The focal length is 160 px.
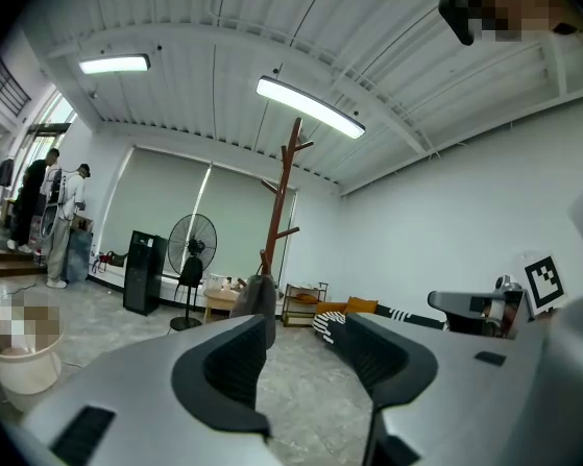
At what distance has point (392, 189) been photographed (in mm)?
2219

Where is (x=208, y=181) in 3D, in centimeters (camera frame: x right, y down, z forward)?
(-155.4, -95.0, 272.7)

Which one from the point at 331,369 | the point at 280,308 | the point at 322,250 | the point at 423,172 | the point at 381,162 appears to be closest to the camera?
the point at 331,369

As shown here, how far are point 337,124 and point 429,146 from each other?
1287mm

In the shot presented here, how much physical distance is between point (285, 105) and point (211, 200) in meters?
1.971

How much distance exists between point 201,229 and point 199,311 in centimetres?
134.0

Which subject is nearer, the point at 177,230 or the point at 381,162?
the point at 177,230

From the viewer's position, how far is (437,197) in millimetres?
1482

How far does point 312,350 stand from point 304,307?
96.0 centimetres

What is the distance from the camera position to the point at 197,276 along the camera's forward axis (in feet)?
7.471

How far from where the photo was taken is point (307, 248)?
306.8 centimetres

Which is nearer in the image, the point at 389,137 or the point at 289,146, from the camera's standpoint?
the point at 289,146

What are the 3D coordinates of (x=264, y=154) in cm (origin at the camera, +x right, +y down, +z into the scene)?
(-53.5, -149.8, 286.0)

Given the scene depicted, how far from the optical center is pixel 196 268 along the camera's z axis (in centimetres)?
214.9

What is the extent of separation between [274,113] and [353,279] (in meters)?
2.883

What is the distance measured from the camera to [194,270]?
83.34 inches

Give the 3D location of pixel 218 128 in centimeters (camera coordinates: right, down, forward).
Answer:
(-124.3, -173.7, 228.6)

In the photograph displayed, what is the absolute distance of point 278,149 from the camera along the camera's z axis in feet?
8.646

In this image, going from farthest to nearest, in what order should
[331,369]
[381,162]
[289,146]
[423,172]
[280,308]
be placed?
[280,308], [381,162], [423,172], [331,369], [289,146]

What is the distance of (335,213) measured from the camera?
336.6cm

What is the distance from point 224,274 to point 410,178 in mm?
3424

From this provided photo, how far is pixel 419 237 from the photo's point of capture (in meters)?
1.632
